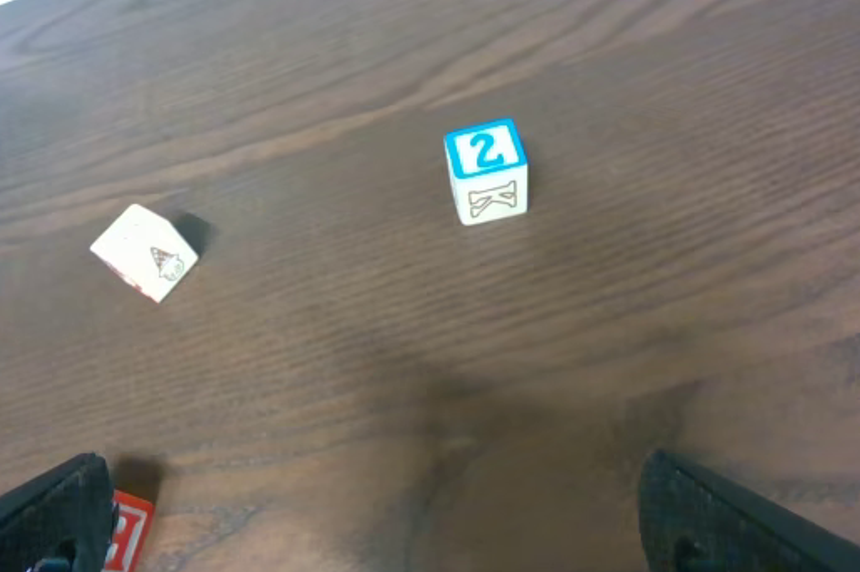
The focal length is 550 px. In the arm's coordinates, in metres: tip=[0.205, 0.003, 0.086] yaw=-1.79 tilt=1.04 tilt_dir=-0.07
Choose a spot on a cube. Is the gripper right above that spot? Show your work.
Cube: pixel (486, 156)
Where the gripper would land: (443, 570)
Gap right in the image: about 0.033 m
Gap up in the image: about 0.148 m
Image right, in the arm's axes = (cos(yaw), sin(yaw)) = (cos(-1.79), sin(-1.79)) = (-0.217, -0.976)
Image up, in the arm's axes = (-sin(yaw), cos(yaw)) = (0.976, -0.217)
Move = gap right * image right + gap up * image up = 0.033 * (-0.217, -0.976) + 0.148 * (0.976, -0.217) = (0.137, -0.064) m
Goal = tip + move = (0.205, 0.003) + (0.137, -0.064) = (0.342, -0.061) m
Length of the move = sqrt(0.137^2 + (-0.064)^2) = 0.151 m
Lined up (within 0.02 m)? 0.151 >= 0.02, so no
